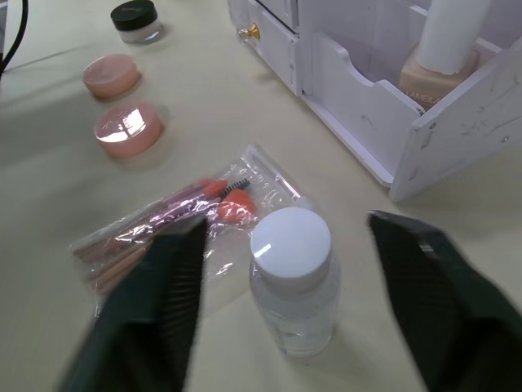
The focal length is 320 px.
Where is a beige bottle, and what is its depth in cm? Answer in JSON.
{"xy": [443, 60], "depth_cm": 15.4}
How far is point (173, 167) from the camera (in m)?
0.250
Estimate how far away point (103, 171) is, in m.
0.257
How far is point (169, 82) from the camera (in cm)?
32.0
